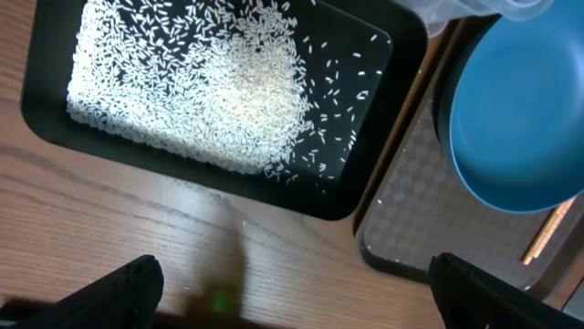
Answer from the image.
### Should the robot shift its gripper right or left to make more space between the gripper and the black tray located at 345,26?
left

### gripper goes 9.5cm forward, fingertips short of the brown tray located at 426,219? Return a boolean.
true

### Horizontally in the image, which side of the brown tray located at 426,219 is the gripper on?
left

### Please state whether the black tray located at 345,26 is down or up from the brown tray located at 426,219 in the image frame.
up

